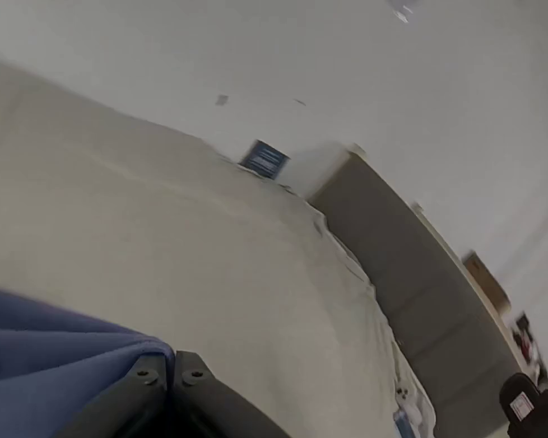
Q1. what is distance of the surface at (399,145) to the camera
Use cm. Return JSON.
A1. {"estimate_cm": 155.6}

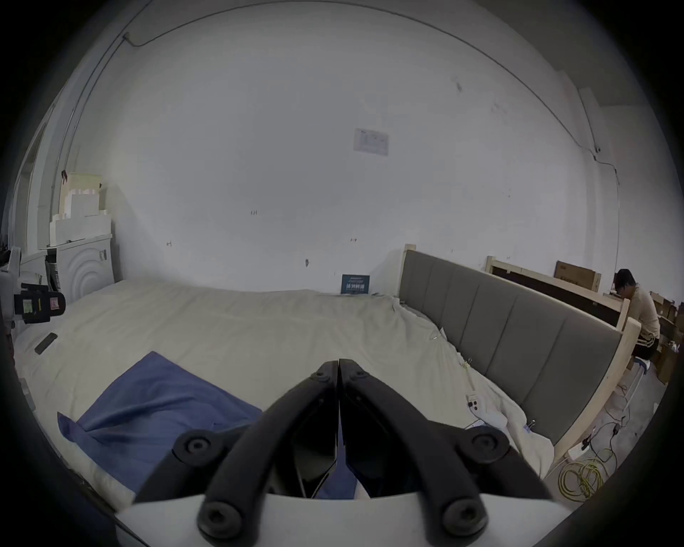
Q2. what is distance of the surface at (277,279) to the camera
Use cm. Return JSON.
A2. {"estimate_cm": 120.4}

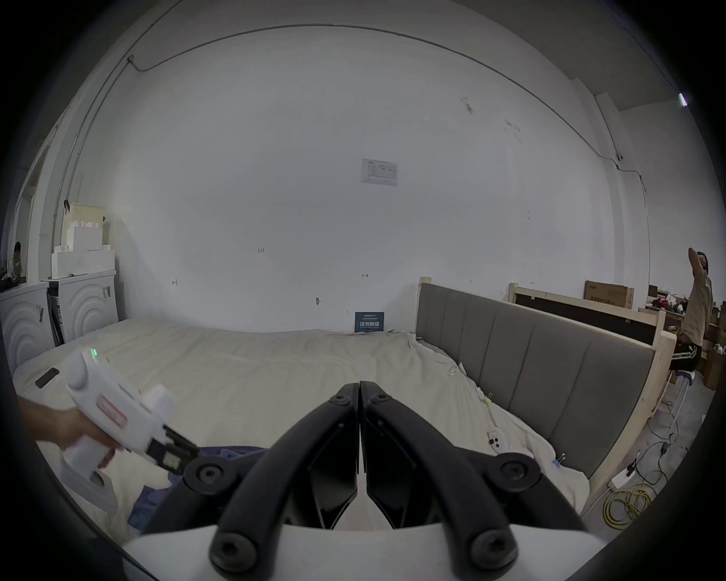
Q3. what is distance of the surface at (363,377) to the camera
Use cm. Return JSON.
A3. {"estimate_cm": 70.2}

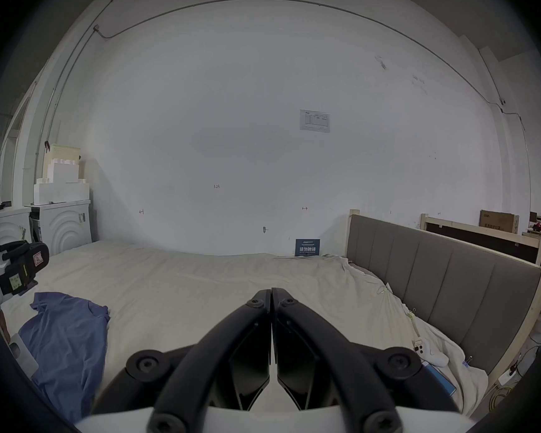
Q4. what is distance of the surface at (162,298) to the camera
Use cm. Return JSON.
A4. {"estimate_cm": 56.9}

